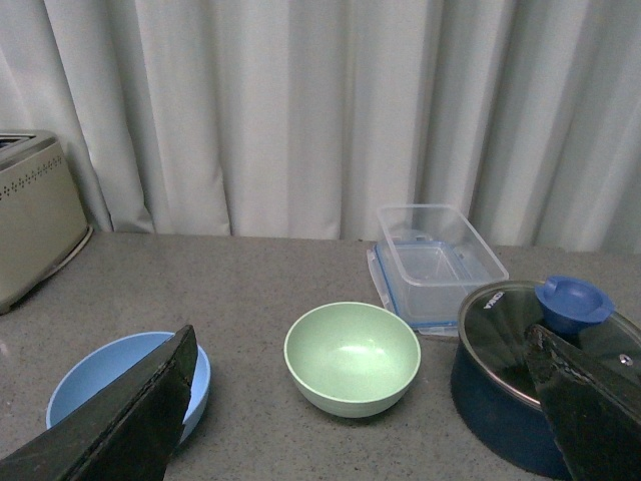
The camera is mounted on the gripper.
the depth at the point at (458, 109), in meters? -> 0.595
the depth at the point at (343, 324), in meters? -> 0.459
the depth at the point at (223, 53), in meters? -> 0.563
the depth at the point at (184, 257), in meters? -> 0.655
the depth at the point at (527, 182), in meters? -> 0.636
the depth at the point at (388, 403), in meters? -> 0.357
